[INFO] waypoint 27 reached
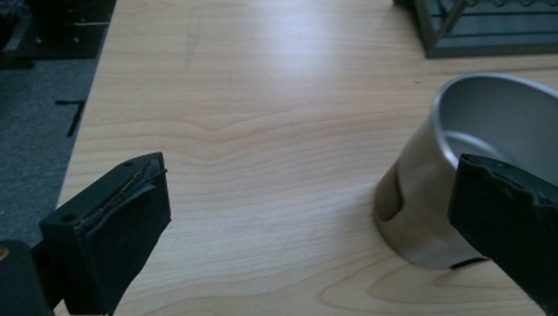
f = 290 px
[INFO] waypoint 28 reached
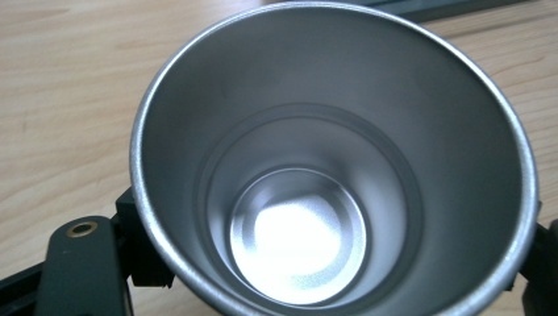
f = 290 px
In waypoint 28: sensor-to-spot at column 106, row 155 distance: 0.168 m.
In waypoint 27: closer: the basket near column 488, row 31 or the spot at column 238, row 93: The spot at column 238, row 93.
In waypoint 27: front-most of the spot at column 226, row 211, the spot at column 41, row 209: The spot at column 226, row 211.
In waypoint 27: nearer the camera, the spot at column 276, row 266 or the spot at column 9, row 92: The spot at column 276, row 266.
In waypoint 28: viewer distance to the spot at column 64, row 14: 0.225 m.
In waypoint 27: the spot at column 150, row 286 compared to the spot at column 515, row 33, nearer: The spot at column 150, row 286.
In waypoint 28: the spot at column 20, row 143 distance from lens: 0.171 m.
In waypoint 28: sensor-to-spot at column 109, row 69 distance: 0.199 m.
